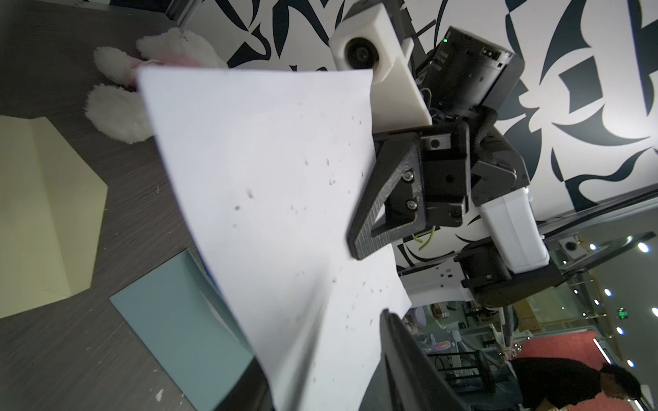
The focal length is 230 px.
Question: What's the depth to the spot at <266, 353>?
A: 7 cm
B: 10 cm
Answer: A: 7 cm

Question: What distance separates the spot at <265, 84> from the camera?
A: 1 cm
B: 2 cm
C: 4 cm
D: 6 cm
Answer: D: 6 cm

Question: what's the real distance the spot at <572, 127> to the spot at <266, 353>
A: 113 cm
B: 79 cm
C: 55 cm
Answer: B: 79 cm

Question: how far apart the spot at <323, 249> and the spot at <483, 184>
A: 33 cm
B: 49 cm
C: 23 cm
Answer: C: 23 cm

